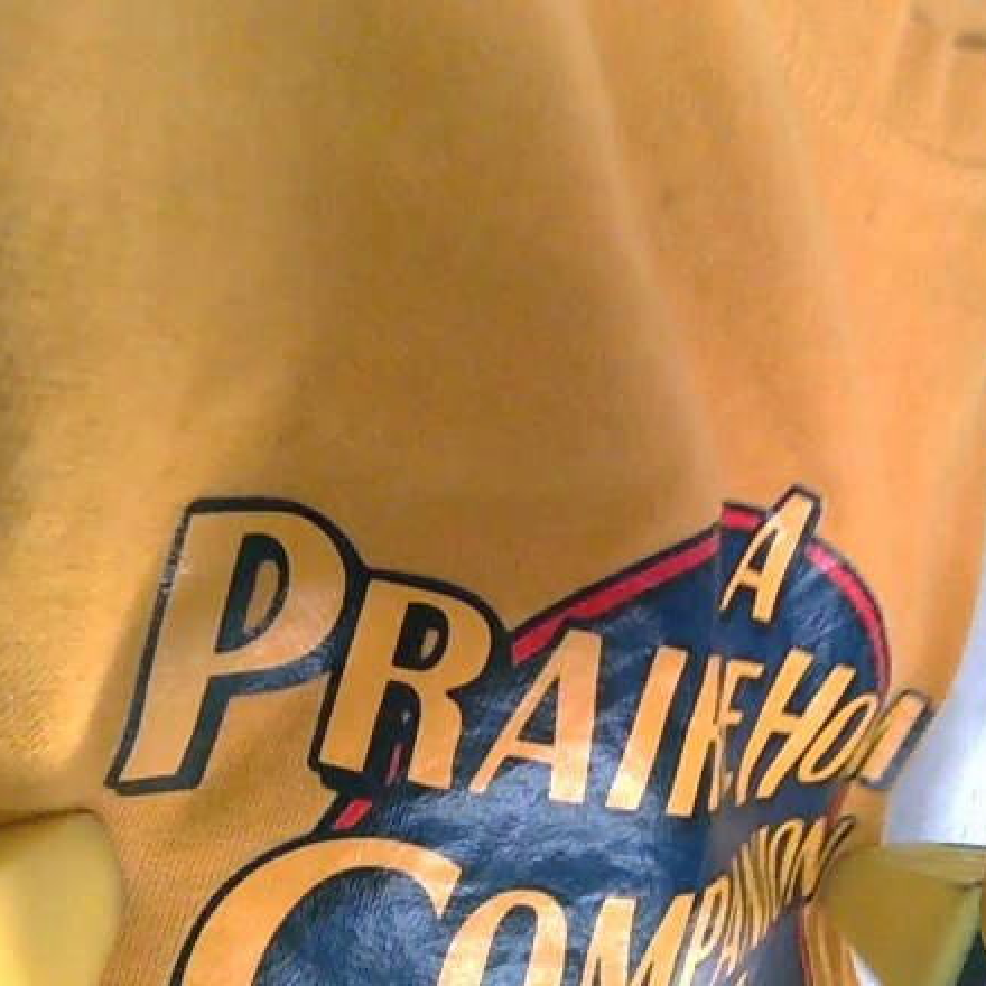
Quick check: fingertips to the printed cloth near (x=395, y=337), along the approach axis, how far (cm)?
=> 3.3 centimetres ahead.
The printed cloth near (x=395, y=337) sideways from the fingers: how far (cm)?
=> Estimate: 1.7 centimetres left.
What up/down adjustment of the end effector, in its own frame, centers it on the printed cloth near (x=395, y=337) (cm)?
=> You'd move 4.9 centimetres up.
